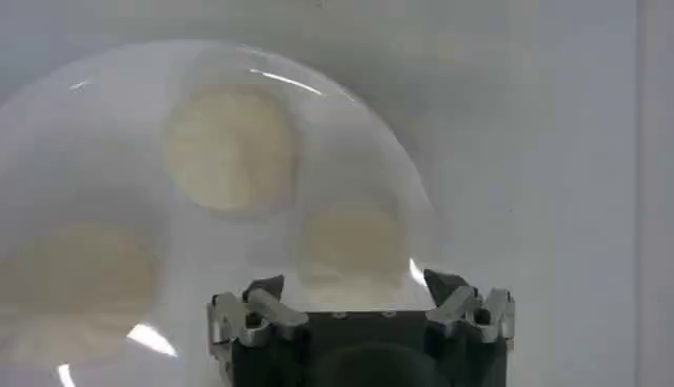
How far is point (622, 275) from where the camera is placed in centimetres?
32.8

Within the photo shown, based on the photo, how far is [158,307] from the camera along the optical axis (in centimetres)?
22.5

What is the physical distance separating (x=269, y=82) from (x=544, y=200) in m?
0.257

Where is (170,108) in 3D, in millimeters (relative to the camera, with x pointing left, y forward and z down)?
(106, 214, -56)

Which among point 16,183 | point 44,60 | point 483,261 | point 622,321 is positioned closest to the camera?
point 16,183

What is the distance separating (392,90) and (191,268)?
0.198 metres

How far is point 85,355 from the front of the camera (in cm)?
21.3

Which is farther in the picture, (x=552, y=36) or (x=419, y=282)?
(x=552, y=36)

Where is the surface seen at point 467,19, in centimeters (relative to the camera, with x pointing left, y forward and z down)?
(-10.8, 29.0, -15.2)

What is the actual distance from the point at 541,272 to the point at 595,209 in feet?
0.275

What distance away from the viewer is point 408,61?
27.6 cm

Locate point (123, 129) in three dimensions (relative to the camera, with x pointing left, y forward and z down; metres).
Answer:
(0.132, 0.209, -0.042)

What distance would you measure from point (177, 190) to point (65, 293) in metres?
0.090

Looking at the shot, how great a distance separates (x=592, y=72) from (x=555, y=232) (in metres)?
0.158

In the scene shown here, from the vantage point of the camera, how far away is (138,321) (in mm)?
222

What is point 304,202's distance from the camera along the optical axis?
247mm

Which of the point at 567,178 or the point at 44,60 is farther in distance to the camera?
the point at 567,178

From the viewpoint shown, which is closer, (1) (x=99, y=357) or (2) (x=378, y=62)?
(1) (x=99, y=357)

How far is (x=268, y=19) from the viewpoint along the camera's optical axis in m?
0.249

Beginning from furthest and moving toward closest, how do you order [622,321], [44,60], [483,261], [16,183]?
[622,321] → [483,261] → [44,60] → [16,183]

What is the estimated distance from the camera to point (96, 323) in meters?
0.214

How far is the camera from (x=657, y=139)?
1.103 ft

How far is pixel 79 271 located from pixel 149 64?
13.4cm
